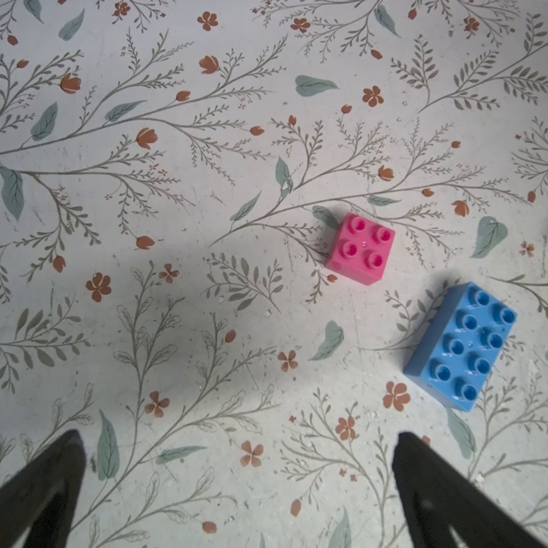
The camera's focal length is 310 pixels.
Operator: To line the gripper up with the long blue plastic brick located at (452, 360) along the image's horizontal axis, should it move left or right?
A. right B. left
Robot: A
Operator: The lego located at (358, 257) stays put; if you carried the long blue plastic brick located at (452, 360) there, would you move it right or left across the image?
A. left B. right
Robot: A
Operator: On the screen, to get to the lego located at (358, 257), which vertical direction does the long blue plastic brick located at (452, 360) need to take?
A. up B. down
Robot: A
